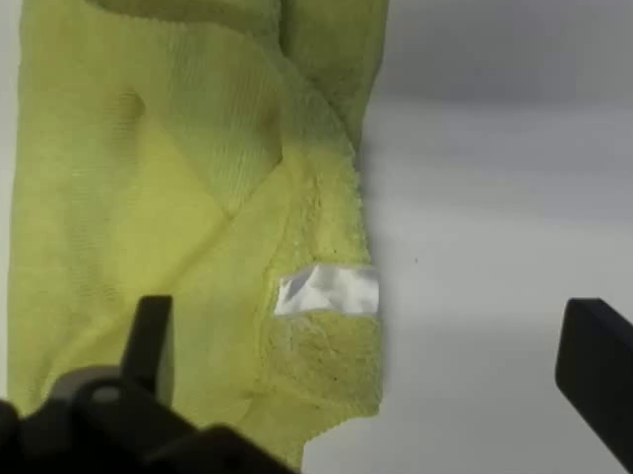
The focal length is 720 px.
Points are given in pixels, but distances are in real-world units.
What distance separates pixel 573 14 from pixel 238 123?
123 mm

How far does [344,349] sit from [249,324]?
0.119 ft

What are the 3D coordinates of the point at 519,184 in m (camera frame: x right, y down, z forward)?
(0.073, -0.019, 0.274)

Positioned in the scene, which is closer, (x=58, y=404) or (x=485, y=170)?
(x=58, y=404)

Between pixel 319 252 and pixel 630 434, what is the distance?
14.1 cm

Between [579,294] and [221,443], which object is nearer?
[221,443]

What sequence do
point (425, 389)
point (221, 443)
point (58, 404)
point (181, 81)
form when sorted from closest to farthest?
point (221, 443)
point (58, 404)
point (181, 81)
point (425, 389)

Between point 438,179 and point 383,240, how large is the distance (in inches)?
1.19

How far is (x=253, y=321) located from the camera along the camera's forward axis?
0.269 meters

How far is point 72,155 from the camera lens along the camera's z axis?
0.265 m

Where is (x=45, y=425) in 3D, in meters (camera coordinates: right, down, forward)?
(-0.043, 0.030, 0.111)

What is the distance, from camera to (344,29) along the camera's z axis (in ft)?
0.856

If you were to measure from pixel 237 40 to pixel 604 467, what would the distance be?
0.702 ft

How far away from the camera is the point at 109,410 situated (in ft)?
0.356

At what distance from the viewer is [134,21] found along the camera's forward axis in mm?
250

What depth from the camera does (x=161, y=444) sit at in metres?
0.099

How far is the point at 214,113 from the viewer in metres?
0.257

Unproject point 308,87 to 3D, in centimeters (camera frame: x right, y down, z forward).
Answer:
(-0.3, -5.4, 26.1)

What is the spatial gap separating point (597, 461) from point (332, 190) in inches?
5.82

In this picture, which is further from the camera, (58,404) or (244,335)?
(244,335)

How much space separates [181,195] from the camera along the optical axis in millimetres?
268

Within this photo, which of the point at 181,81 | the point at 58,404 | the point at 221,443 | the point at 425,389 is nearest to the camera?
the point at 221,443

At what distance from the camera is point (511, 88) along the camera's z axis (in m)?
0.267
